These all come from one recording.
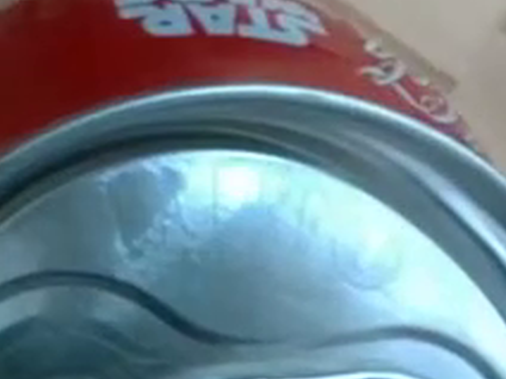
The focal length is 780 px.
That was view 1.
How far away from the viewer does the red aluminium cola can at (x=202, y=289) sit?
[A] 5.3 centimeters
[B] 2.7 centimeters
A
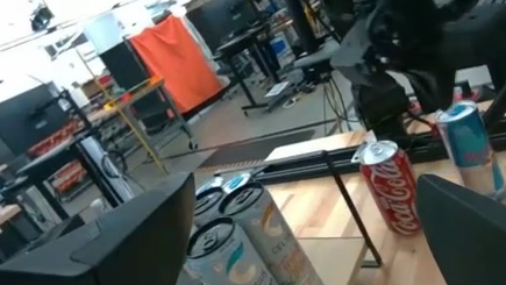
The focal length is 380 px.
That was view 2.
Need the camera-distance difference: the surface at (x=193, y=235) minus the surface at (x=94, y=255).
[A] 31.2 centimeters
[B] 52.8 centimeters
A
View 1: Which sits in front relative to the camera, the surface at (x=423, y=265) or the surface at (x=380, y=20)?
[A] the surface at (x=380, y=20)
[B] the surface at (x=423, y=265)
B
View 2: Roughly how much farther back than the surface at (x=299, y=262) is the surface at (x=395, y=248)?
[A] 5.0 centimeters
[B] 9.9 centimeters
B
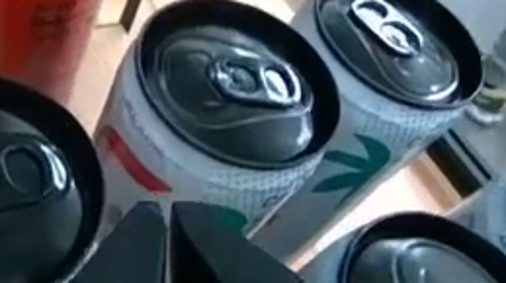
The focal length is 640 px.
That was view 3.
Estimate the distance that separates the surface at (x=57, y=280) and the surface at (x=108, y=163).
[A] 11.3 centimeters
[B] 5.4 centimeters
B
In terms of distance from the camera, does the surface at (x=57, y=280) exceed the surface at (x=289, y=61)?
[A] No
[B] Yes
A
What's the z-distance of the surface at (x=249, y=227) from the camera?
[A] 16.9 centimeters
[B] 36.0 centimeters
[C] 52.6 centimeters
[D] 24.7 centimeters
A
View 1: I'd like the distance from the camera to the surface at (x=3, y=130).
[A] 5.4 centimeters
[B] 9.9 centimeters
A
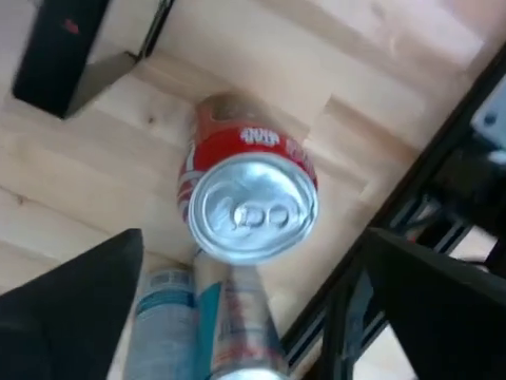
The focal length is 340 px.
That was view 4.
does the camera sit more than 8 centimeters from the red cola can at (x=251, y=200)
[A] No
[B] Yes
B
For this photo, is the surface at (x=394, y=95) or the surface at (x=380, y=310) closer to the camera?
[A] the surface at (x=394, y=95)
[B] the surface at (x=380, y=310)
A
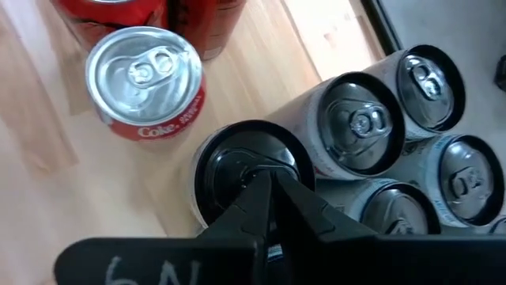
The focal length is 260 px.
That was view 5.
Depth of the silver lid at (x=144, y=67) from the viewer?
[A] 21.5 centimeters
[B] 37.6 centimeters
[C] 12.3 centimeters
C
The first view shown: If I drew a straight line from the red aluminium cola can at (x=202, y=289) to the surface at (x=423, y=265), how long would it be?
1.5 centimeters.
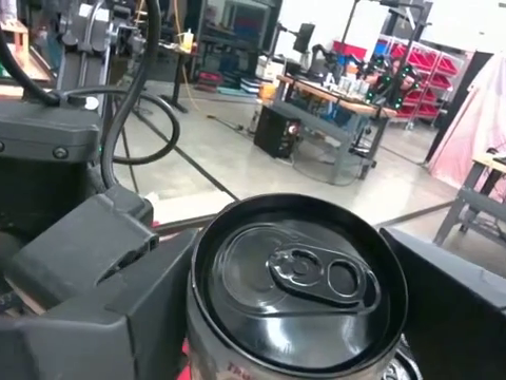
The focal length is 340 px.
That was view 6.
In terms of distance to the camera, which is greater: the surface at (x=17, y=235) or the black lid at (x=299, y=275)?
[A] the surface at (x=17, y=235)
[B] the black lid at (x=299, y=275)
A
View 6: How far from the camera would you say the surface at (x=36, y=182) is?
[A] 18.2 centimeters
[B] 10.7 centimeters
A
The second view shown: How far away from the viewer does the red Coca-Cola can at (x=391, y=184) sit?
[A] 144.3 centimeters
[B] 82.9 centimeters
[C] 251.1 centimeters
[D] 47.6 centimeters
D
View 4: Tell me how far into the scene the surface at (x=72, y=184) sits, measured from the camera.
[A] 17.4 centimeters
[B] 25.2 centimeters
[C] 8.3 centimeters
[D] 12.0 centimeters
B
